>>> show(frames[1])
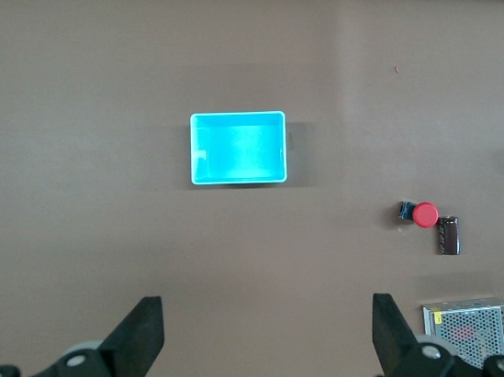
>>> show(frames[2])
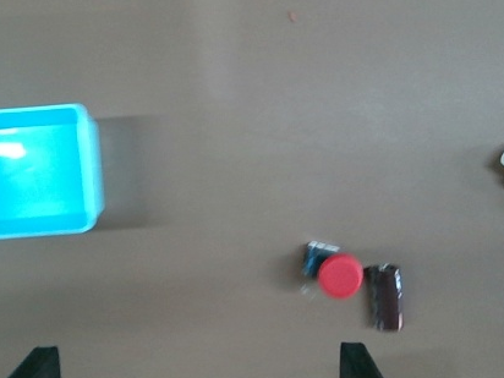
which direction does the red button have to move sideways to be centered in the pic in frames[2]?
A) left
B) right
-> A) left
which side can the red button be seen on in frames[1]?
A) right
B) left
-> A) right
